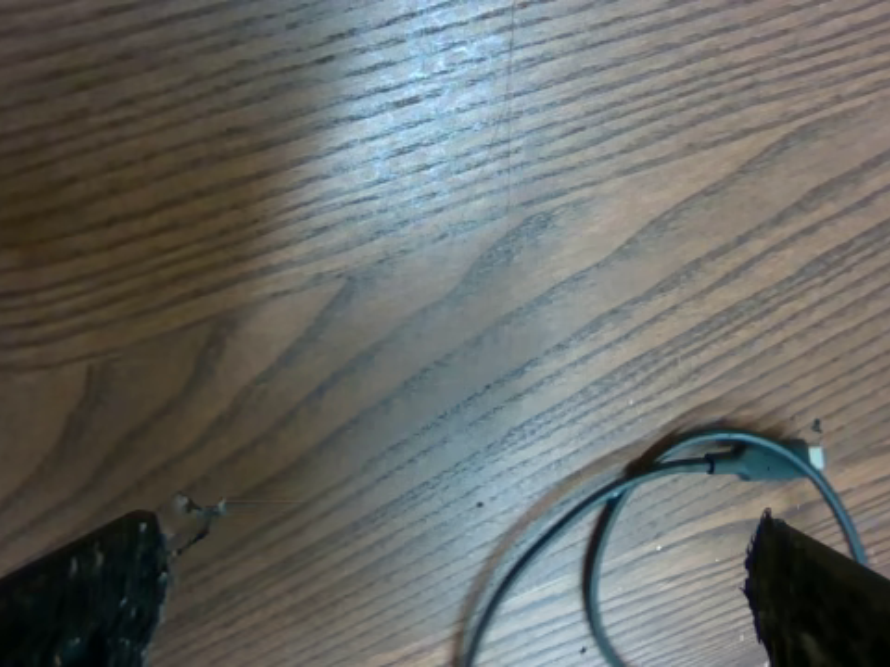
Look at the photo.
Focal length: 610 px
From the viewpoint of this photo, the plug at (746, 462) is 19.8cm away.
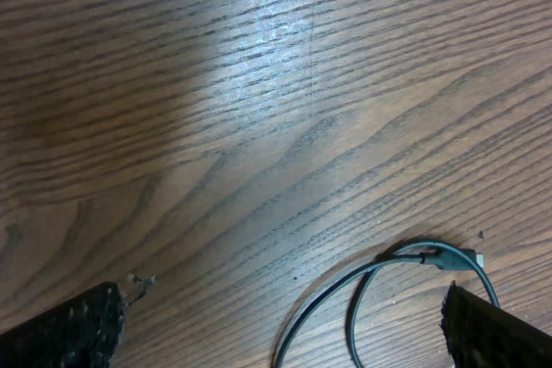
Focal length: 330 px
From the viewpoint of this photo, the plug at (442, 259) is 19.7cm away.
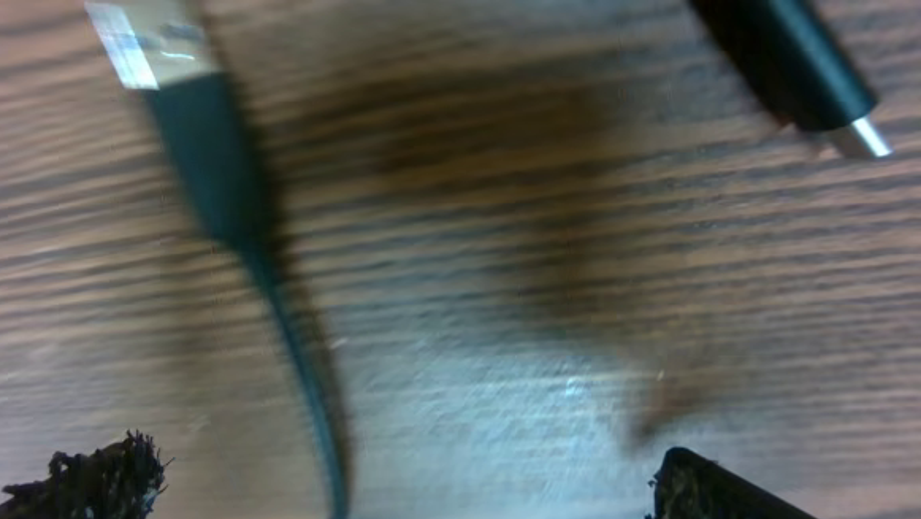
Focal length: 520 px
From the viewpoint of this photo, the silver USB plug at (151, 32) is 8.6cm away.
